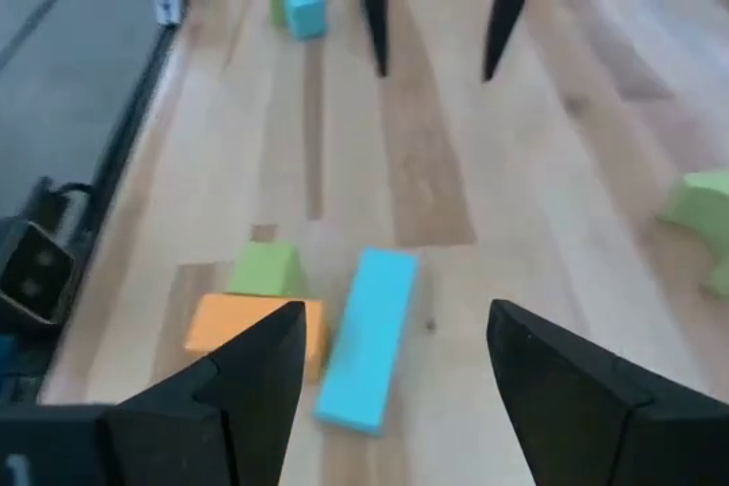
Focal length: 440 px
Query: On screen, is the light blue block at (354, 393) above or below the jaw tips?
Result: below
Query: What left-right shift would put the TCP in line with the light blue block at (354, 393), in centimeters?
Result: 1.2 centimeters to the left
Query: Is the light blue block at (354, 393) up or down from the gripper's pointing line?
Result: down
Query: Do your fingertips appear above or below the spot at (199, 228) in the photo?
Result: below
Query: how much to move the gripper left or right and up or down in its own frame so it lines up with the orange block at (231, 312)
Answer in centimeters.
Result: 6.9 centimeters to the left; 4.6 centimeters down
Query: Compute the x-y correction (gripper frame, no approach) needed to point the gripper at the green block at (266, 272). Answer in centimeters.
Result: 5.5 centimeters to the left; 3.3 centimeters down
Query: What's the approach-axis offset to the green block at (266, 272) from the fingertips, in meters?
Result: 0.104 meters
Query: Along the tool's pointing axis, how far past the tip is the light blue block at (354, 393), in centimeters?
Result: 6.4 centimeters
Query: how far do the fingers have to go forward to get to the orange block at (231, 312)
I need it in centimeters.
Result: 8.6 centimeters
